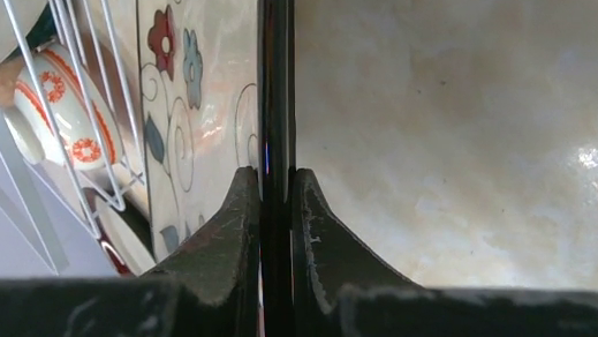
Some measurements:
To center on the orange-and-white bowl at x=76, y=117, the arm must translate left.
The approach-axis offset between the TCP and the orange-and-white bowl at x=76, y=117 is 15.3 cm.
